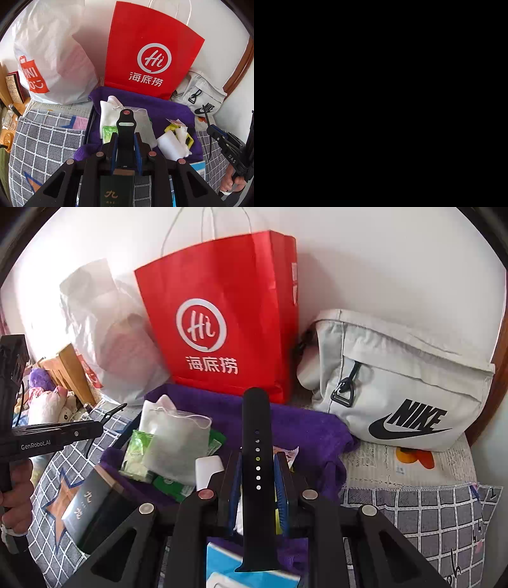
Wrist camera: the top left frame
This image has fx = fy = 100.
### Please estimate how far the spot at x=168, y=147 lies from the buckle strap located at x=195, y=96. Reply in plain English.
In the real scene, the spot at x=168, y=147 and the buckle strap located at x=195, y=96 are separated by 0.229m, point to point.

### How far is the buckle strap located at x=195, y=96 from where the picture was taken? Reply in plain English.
Measured from the camera, the buckle strap located at x=195, y=96 is 0.297m away.

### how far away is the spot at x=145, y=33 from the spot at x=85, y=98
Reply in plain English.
Measured point to point, the spot at x=85, y=98 and the spot at x=145, y=33 are 0.224m apart.

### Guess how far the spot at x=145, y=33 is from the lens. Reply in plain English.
In this image, the depth of the spot at x=145, y=33 is roughly 0.155m.

